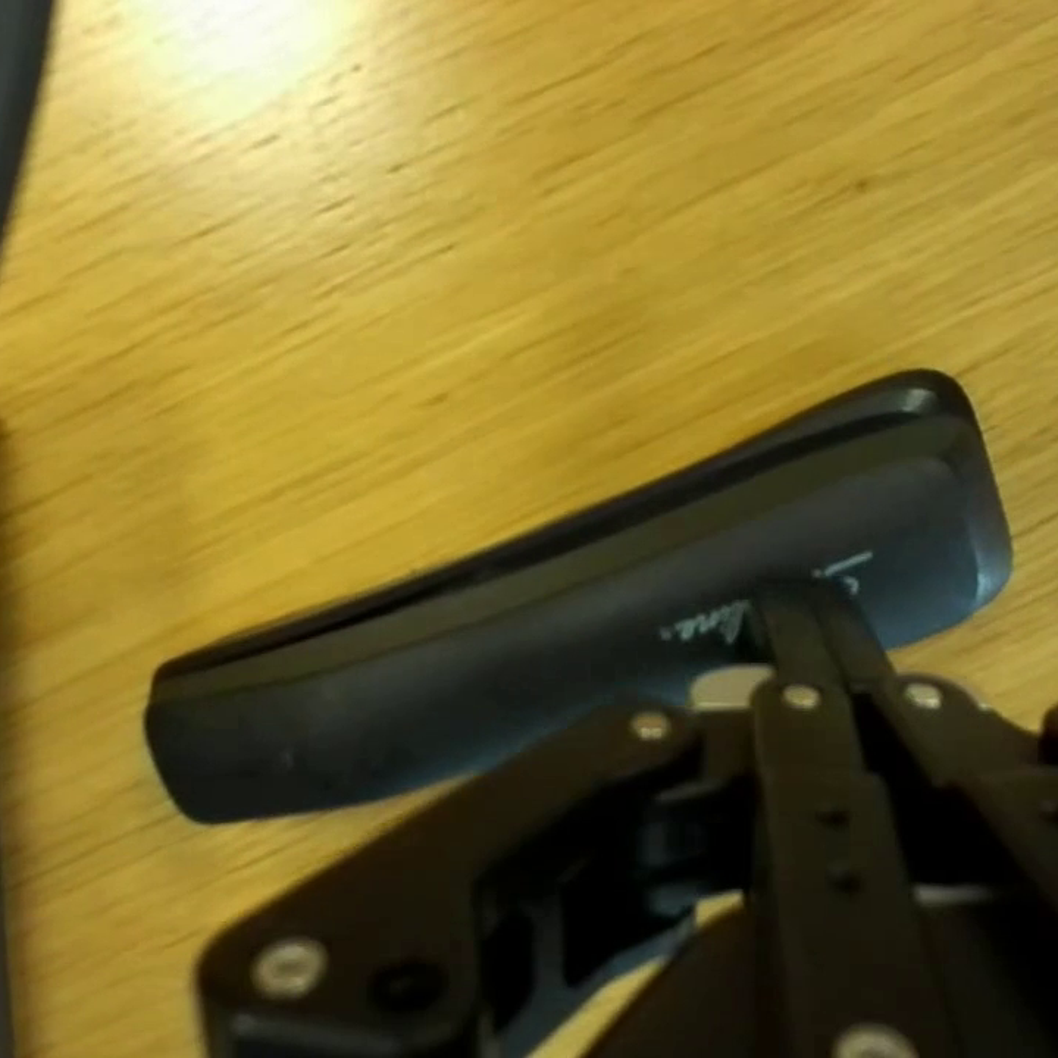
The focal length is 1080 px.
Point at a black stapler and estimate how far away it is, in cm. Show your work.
Pixel: (534, 645)
Endpoints: (172, 798), (992, 473)
Size in the image = √((992 − 172)² + (798 − 473)²) = 882 px
True size ≈ 15.4 cm
Depth = focal length × true size ÷ size in the image = 1080 × 15.4 ÷ 882 = 18.9 cm
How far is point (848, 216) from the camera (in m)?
0.21
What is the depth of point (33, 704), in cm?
22.3
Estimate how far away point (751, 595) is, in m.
0.17
